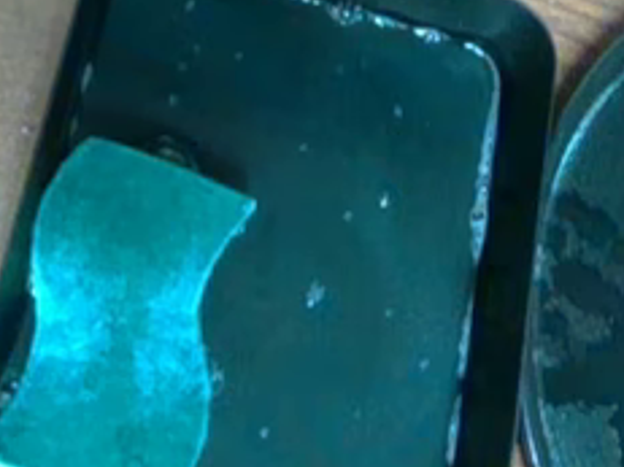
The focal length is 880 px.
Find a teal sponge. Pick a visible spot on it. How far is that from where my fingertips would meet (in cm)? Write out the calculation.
Where the fingertips would meet: pixel (295, 456), depth ≈ 9.5 cm
Teal sponge: pixel (112, 322), depth ≈ 29.6 cm
Ahead = object depth - fingertip depth = 29.6 - 9.5 = 20.1 cm
Right of the fingertips ≈ -6.4 cm
Down from the fingertips ≈ 2.6 cm
Distance = √(ahead² + right² + down²) = √(20.1² + (-6.4)² + 2.6²) = 21.3 cm
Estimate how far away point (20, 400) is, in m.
0.28
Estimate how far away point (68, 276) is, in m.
0.30
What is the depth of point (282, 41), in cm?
36.3
